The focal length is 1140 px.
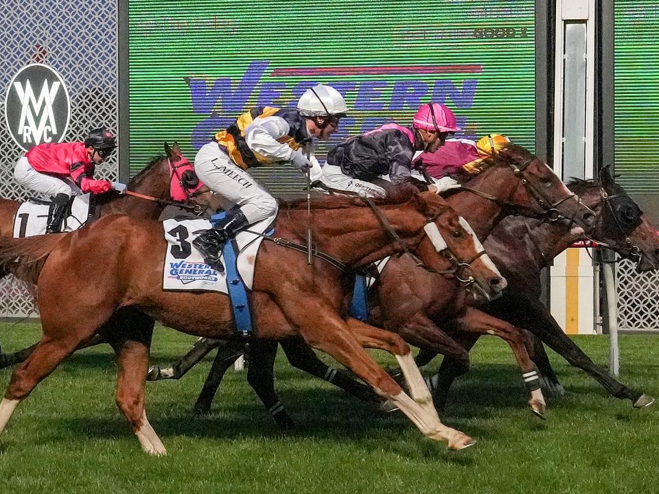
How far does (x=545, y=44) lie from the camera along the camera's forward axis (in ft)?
43.8

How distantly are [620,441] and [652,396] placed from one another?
2.01 meters

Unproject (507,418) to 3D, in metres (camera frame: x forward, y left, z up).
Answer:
(7.31, -1.14, -1.09)

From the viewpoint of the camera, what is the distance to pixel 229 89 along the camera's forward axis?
1377 cm

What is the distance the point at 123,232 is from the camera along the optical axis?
6152 millimetres

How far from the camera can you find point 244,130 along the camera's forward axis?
6429 mm

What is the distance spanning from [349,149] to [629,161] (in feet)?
22.1

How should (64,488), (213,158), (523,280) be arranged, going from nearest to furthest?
(64,488)
(213,158)
(523,280)

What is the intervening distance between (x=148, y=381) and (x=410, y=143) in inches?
120

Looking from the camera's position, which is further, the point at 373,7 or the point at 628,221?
the point at 373,7

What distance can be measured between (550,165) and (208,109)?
163 inches

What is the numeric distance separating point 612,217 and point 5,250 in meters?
4.08

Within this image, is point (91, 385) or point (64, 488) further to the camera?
point (91, 385)

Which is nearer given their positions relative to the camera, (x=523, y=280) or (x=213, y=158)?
(x=213, y=158)

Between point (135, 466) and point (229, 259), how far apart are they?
1181mm

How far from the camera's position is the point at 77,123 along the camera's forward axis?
1410 cm

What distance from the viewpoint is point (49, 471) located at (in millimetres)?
5634

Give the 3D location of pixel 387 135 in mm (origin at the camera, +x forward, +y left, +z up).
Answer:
(7293, -370, 711)

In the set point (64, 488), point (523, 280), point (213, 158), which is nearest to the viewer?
point (64, 488)

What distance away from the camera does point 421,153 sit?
26.6 feet

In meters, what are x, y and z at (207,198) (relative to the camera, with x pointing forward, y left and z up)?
(8.65, 0.92, 0.37)

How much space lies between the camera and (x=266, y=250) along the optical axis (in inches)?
241

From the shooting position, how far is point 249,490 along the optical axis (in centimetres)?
526
